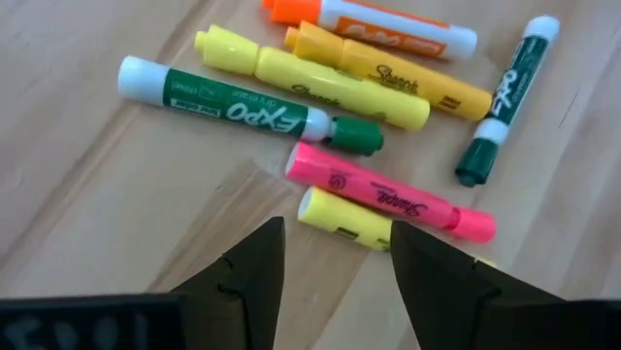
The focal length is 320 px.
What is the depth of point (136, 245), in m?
0.143
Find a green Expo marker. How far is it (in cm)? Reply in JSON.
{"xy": [233, 102], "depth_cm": 14.3}
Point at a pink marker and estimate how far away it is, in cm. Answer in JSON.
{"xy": [389, 198], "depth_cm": 16.2}
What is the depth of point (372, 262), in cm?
17.4
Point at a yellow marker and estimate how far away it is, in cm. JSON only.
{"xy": [342, 218], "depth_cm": 15.5}
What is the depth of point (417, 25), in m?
0.170
